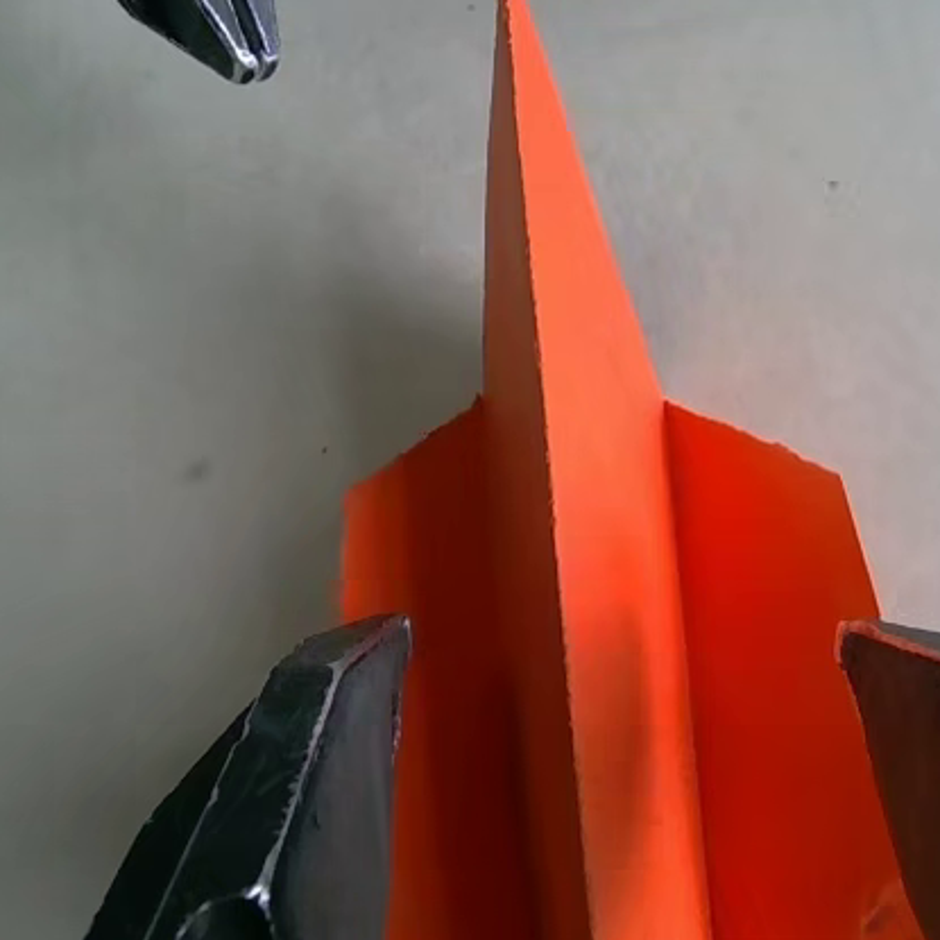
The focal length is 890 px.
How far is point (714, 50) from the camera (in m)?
0.189
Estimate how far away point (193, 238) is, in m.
0.175
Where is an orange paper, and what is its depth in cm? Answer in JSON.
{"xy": [644, 850], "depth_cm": 10.5}
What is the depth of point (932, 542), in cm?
14.9
